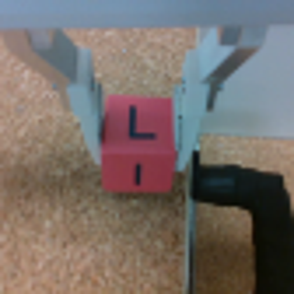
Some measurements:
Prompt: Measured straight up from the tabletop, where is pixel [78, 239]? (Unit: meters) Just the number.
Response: 0.000

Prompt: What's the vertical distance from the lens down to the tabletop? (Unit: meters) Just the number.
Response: 0.178

